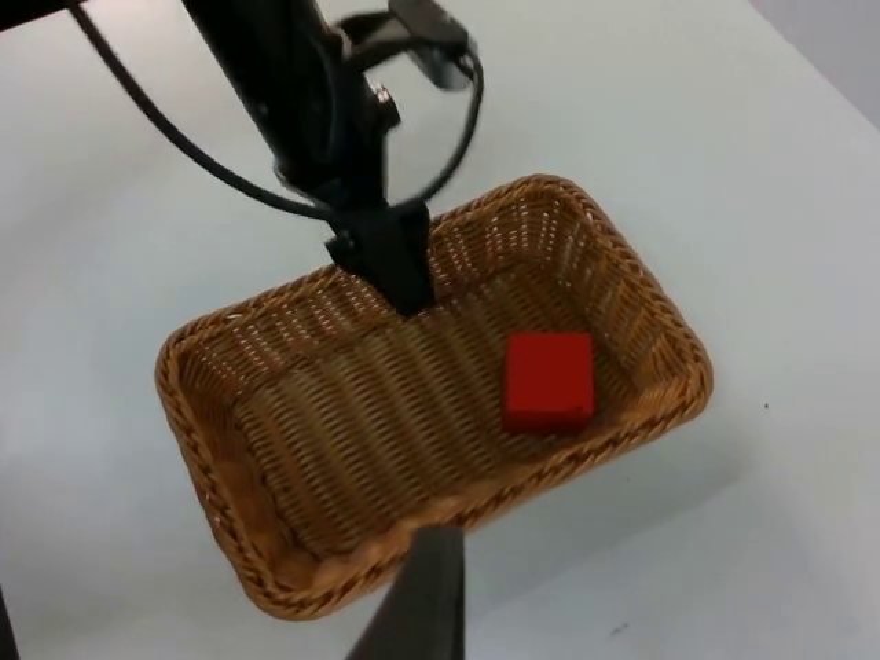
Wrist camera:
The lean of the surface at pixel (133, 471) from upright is 90 deg.
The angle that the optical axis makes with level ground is 61 deg.
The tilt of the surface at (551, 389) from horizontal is 2 deg.
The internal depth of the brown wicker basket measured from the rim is 2.1 inches.
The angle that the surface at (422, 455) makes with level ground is 1 deg.
